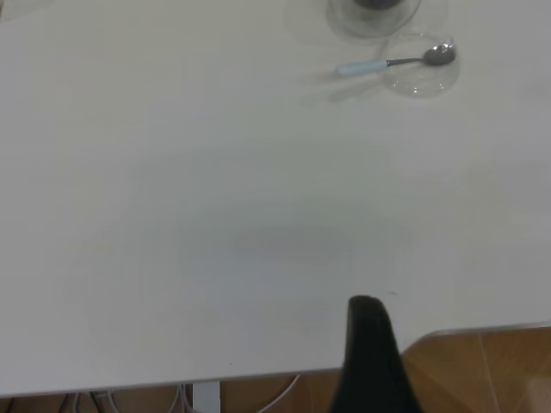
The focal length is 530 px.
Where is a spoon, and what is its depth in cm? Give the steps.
Position in the image: (441, 55)
Opposite edges: (339, 75), (455, 52)
Span in pixels = √((455 − 339)² + (75 − 52)²) = 118 px
True span ≈ 13.0 cm
Depth = focal length × true span / span in pixels = 530 × 13.0 / 118 = 58.4 cm
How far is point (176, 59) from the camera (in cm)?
60.0
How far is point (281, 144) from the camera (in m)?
0.55
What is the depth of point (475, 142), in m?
0.54
